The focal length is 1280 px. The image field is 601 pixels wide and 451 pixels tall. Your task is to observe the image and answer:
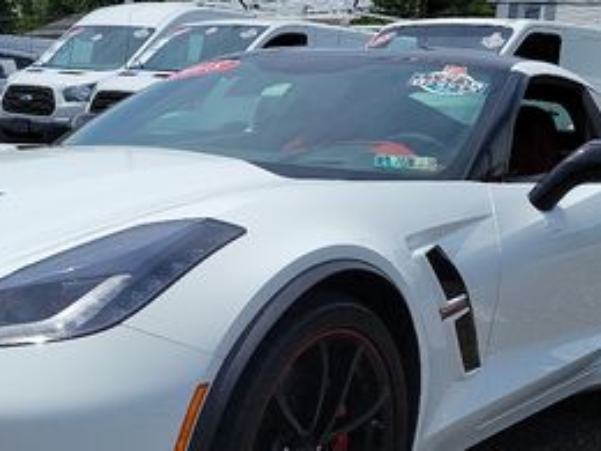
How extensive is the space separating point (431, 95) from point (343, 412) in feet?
4.40

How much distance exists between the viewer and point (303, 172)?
10.9ft

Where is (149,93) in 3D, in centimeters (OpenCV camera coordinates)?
(-51, -44, 432)

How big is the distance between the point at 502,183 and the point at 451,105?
0.32 meters

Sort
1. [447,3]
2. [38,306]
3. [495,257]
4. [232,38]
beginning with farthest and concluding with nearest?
[447,3] > [232,38] > [495,257] > [38,306]

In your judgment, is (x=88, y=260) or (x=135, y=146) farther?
(x=135, y=146)

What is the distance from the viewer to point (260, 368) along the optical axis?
255 cm

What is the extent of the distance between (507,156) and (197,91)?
1.01 meters

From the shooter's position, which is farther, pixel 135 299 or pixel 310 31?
pixel 310 31

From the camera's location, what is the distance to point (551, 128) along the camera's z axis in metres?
4.27

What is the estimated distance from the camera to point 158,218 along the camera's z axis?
2.75 m

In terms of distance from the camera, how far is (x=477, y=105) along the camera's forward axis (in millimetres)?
3885

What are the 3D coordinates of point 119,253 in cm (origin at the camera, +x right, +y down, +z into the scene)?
(-37, 6, 259)

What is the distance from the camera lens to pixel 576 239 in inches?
153

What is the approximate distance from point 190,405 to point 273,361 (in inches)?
9.5

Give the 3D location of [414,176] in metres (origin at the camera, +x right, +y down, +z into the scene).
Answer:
(0.30, -0.13, 3.48)

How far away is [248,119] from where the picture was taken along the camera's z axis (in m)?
3.85

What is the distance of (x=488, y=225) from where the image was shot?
3.49 metres

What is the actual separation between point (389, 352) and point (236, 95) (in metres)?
1.32

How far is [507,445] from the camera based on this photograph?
4.37m

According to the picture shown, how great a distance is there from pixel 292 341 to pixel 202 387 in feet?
0.92

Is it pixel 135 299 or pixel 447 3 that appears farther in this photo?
pixel 447 3

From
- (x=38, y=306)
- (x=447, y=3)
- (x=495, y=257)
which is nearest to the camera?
(x=38, y=306)
